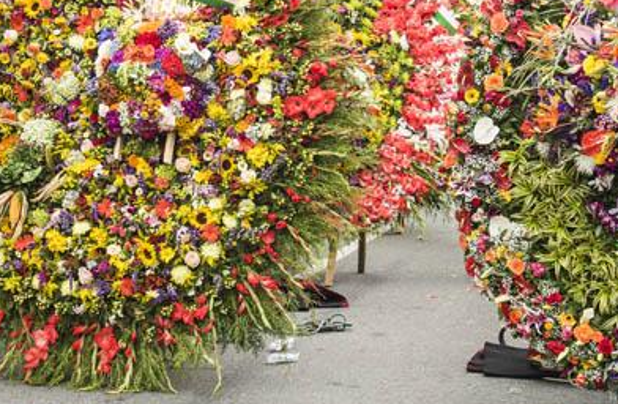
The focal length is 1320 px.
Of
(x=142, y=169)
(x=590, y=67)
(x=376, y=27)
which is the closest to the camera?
(x=590, y=67)

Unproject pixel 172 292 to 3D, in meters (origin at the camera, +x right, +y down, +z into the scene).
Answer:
(-0.72, 0.48, 6.91)

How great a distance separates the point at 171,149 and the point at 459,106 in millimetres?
1532

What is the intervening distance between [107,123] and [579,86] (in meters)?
2.47

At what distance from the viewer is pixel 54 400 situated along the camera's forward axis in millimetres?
7034

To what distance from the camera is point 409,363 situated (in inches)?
323

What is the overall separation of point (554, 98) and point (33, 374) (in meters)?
3.27

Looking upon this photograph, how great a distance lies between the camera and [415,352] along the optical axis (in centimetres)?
854

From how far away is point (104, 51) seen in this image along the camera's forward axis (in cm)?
685

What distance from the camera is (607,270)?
6.22 meters

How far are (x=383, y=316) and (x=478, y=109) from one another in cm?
354

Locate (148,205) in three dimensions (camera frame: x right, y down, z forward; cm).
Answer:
(-85, 2, 692)

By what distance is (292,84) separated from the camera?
6982 millimetres

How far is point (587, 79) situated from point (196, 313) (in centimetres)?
237

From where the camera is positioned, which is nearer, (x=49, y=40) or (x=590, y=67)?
(x=590, y=67)

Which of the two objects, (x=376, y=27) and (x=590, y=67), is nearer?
(x=590, y=67)

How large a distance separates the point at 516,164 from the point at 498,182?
0.13 m

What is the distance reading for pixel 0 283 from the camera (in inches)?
279

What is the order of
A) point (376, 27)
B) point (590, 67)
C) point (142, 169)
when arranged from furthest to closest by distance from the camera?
point (376, 27) > point (142, 169) > point (590, 67)

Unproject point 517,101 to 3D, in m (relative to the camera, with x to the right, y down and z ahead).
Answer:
(1.01, -0.49, 6.42)

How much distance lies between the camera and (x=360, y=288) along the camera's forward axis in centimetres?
1101

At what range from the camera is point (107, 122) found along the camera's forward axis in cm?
689
